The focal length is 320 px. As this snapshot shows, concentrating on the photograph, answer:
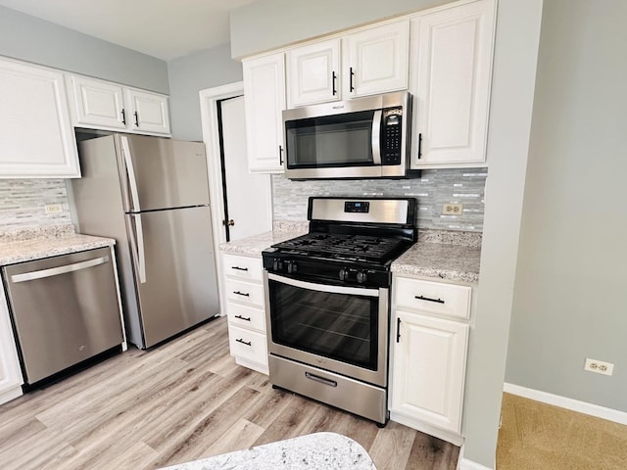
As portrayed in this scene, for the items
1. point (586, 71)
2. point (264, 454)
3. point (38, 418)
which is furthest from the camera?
point (38, 418)

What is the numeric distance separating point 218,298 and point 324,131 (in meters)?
2.10

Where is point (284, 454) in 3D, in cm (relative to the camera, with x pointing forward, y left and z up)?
(61, 6, -43)

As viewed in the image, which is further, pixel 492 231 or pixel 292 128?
pixel 292 128

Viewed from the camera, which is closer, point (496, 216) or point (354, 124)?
point (496, 216)

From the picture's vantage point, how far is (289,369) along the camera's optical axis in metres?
2.03

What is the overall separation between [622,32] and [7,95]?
3624 millimetres

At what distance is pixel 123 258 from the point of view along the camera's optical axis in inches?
99.8

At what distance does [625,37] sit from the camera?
152 centimetres

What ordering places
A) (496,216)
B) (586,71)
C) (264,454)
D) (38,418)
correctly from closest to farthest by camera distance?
(264,454)
(496,216)
(586,71)
(38,418)

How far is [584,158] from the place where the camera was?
167cm

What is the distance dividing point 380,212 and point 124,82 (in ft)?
8.25

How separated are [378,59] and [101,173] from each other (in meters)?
2.20

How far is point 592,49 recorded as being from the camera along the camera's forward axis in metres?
1.59

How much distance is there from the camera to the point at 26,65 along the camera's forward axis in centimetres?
223

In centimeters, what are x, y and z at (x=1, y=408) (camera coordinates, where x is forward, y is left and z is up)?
(203, 200, -112)

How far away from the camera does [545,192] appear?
1779mm

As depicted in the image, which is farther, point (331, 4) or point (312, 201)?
point (312, 201)

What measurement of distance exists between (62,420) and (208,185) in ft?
6.60

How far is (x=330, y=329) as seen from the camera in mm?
1827

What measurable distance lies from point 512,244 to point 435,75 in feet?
3.22

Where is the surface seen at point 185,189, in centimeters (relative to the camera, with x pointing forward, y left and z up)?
(281, 114, 40)

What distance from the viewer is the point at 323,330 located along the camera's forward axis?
1850mm
